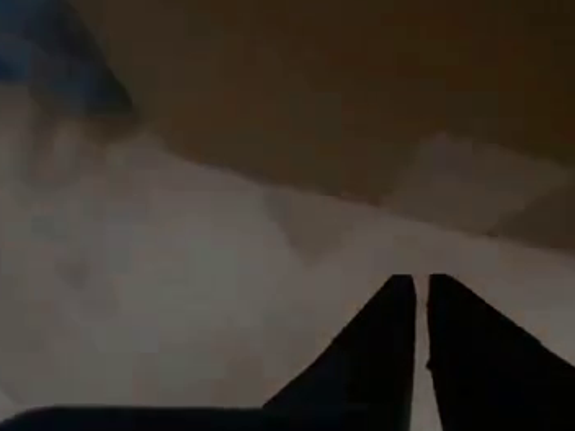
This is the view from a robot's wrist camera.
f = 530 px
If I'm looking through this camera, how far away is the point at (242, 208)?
About 25.3 centimetres.
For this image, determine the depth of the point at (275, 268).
About 24.5 centimetres.
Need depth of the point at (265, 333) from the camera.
About 23.8 centimetres.
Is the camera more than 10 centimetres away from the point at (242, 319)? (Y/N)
Y.
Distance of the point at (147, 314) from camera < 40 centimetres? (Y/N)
Y.
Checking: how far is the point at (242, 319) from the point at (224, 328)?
About 0.9 centimetres.
